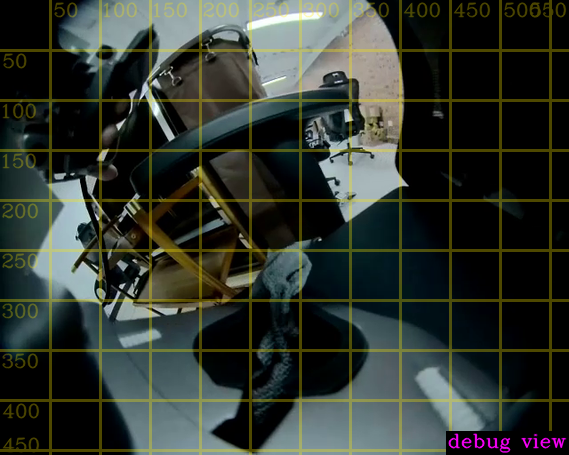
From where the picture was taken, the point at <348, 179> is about 1.472 metres away.
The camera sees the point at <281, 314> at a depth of 0.095 metres.
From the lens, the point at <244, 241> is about 0.511 metres away.
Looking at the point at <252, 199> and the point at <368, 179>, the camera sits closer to the point at <252, 199>.
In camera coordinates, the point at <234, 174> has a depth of 0.428 metres.
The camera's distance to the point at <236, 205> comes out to 0.477 metres.
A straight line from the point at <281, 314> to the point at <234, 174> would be 0.453 metres long.
